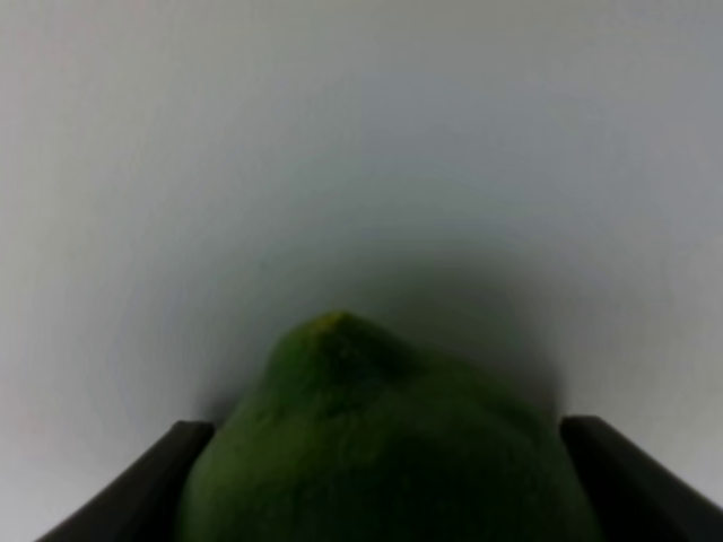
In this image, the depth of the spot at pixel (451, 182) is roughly 0.103 meters.
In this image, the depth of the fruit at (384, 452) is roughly 0.080 meters.
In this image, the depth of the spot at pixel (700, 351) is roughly 0.114 meters.
